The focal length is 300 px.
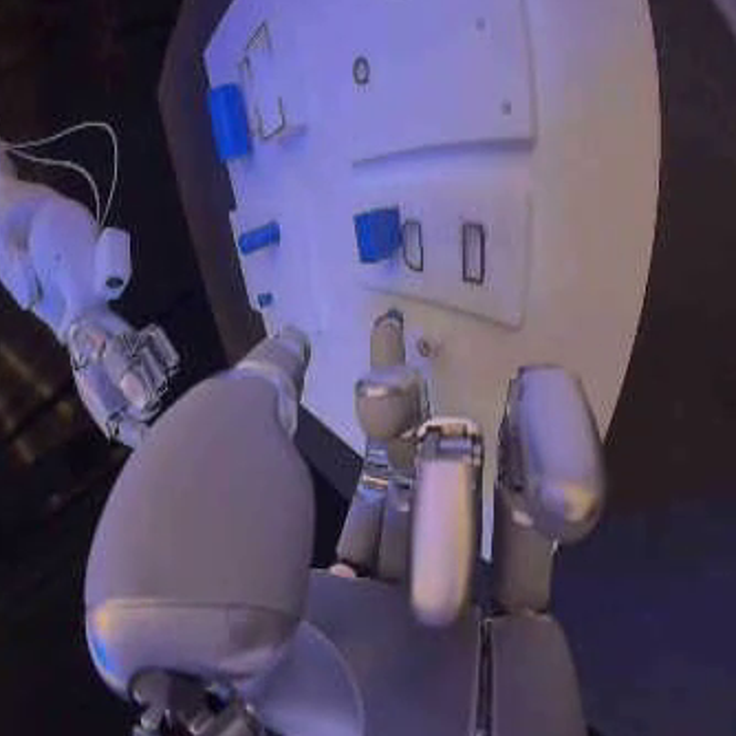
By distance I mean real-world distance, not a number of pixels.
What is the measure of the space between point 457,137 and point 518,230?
43 mm

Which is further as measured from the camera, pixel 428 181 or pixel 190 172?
pixel 190 172

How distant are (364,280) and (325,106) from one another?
0.100 meters

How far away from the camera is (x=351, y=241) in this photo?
202 mm

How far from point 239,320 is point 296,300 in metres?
0.240

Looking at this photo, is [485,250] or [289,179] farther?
[289,179]

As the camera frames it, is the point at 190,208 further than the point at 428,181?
Yes

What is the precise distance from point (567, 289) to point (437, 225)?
68mm

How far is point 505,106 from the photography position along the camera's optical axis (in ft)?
0.332

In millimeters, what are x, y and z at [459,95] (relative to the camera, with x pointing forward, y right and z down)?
(112, 44, -97)

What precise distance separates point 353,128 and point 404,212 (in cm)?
5.3

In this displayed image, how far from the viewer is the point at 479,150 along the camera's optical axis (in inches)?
4.82

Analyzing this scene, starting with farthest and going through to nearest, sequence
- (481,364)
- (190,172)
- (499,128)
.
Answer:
1. (190,172)
2. (481,364)
3. (499,128)

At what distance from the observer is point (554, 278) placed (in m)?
0.120

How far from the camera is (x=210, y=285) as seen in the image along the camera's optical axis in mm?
534

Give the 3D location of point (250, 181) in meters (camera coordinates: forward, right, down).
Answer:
(0.272, -0.117, -0.158)

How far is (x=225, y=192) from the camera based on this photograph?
33.4 cm

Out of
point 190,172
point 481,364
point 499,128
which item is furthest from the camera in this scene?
point 190,172

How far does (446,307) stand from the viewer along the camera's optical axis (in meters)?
0.170

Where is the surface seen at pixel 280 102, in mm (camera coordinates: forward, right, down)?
(174, -55, -152)

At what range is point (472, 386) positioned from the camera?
17.6 cm

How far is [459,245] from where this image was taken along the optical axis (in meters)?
0.143

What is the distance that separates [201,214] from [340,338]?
1.204 feet
